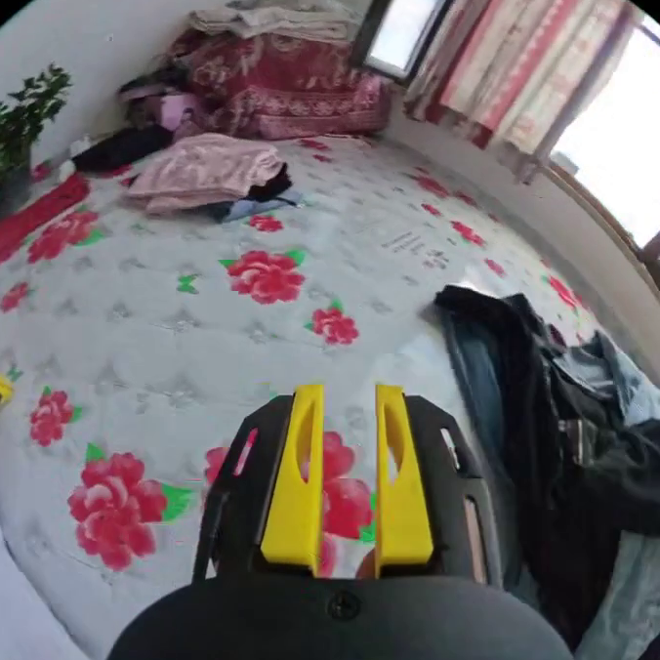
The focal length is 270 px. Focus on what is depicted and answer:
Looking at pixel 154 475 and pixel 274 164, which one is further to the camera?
pixel 274 164

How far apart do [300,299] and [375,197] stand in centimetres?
57.8

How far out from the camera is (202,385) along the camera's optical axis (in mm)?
343

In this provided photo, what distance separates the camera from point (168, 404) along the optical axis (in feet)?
1.027

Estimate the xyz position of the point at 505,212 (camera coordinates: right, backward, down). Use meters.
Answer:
(0.926, -1.278, -0.686)

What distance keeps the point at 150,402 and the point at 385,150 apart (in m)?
1.559

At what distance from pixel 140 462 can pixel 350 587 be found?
33.9 cm

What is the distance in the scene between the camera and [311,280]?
0.525 meters

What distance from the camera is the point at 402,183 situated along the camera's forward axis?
105.4cm

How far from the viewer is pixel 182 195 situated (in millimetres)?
544

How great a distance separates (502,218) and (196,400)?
1594 millimetres

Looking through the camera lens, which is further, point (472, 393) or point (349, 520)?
point (472, 393)

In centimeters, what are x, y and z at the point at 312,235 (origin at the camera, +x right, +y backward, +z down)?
(-3.9, -62.6, -21.8)

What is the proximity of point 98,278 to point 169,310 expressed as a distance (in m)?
0.192

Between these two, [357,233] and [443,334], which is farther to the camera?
[357,233]

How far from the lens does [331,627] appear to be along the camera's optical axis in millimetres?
29

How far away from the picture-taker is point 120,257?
1.500 feet

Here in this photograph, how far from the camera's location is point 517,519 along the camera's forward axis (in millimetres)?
274

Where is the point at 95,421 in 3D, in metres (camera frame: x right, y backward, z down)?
(-0.314, -0.271, 0.101)

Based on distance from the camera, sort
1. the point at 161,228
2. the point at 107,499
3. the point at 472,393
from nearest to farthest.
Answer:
the point at 107,499 < the point at 472,393 < the point at 161,228

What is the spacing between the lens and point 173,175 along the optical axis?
1.836 feet

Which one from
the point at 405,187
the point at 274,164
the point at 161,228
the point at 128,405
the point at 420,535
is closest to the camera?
the point at 420,535

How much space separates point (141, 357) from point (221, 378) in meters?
0.129
